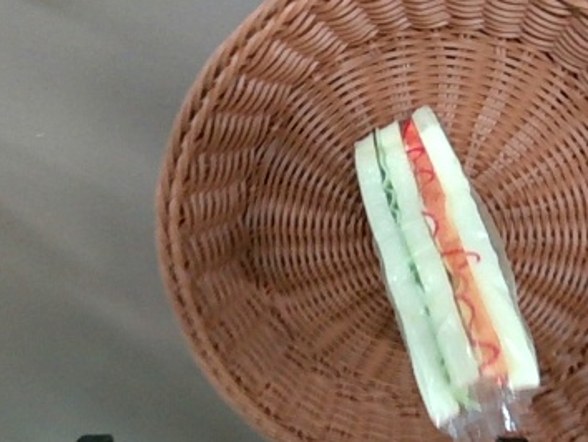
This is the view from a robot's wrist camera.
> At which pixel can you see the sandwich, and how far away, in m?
(444, 273), 0.28 meters
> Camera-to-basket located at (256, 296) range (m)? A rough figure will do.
About 0.39 meters
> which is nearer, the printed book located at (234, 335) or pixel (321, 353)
Printed book not visible
